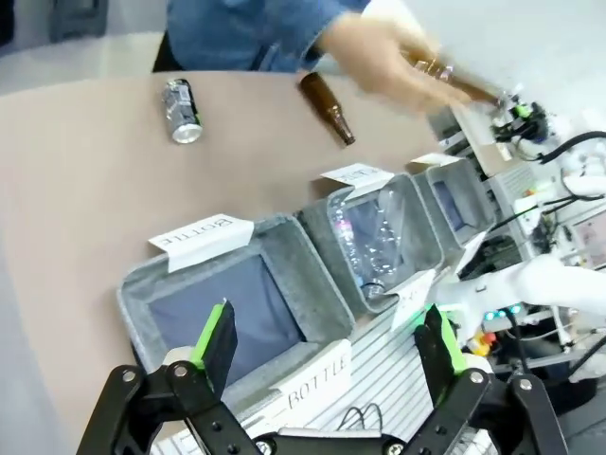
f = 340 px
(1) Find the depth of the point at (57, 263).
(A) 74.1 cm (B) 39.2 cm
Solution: (B)
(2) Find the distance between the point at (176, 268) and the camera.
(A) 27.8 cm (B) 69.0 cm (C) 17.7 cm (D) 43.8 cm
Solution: (D)
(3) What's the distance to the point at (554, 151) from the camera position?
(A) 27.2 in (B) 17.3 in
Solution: (A)
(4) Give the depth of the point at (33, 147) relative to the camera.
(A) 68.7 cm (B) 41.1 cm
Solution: (B)
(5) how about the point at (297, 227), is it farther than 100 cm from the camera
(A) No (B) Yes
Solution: (A)
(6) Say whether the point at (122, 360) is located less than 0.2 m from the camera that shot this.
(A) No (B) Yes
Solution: (A)
